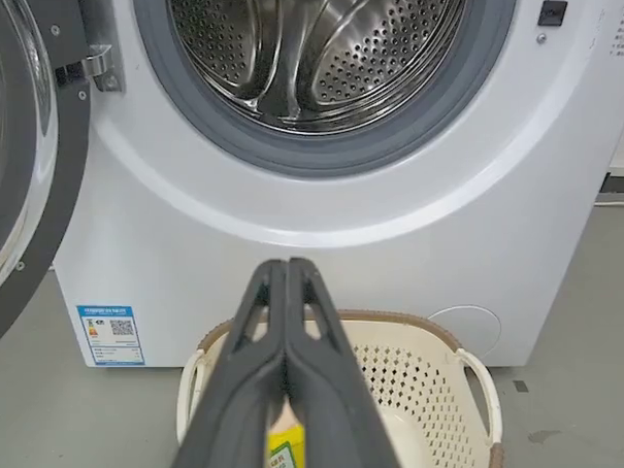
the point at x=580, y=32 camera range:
0.480 m
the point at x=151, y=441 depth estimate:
0.605 m
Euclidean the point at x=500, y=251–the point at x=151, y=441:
0.483 m
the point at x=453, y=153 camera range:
0.538 m
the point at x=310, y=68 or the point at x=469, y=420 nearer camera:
the point at x=469, y=420
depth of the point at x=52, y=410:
0.636 m
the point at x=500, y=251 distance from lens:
0.582 m
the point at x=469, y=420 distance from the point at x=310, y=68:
0.590 m
